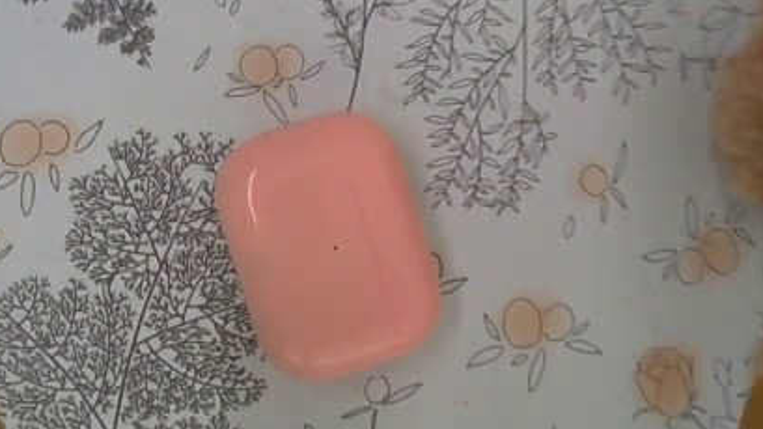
Q1. What's the actual width across the pink charging case?
A1. Roughly 0.043 m.

